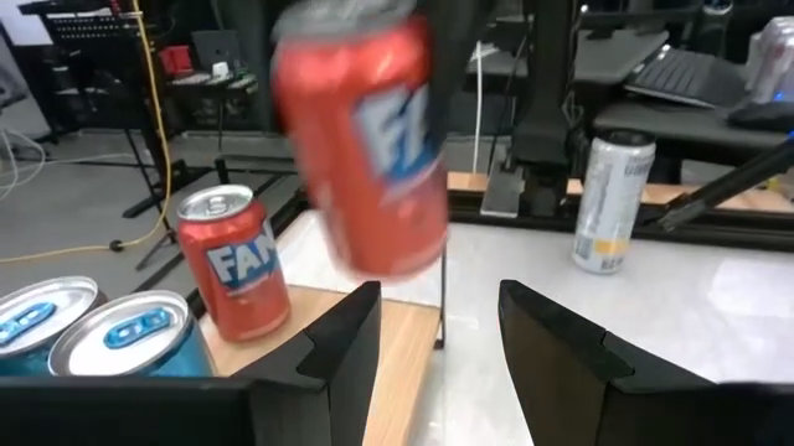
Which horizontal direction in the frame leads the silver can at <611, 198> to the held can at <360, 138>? left
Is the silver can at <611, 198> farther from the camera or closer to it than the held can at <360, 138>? farther
